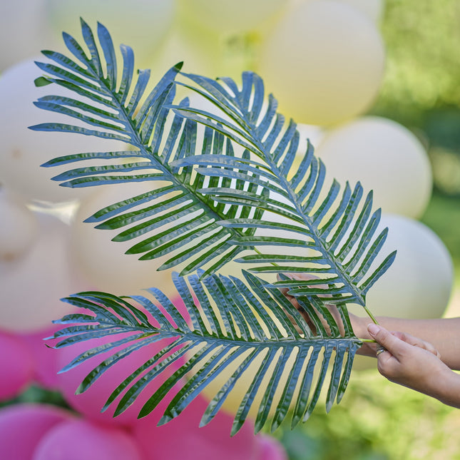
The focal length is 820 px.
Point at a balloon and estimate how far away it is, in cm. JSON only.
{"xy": [106, 380], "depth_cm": 162.9}
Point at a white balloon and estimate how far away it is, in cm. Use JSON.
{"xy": [380, 163], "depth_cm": 176.6}
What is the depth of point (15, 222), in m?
1.670
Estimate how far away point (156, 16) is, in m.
1.606
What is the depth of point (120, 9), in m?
1.590
